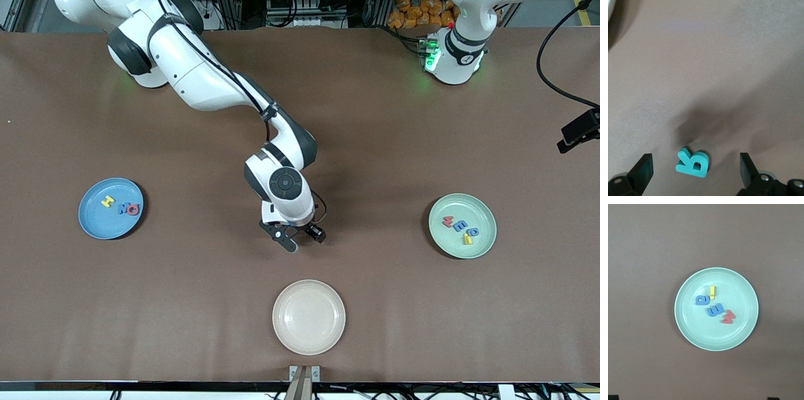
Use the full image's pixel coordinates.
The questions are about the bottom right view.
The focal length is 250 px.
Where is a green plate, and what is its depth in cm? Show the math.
Position in the image: (701, 325)
Edges: (674, 309), (758, 309)
Size in pixels = 758 - 674 = 84 px
Real size ~ 20.0 cm
Distance = focal length * real size / size in pixels = 250 * 20.0 / 84 = 59.5 cm
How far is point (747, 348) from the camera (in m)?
0.632
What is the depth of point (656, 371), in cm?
63.3
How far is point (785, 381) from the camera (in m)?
0.646
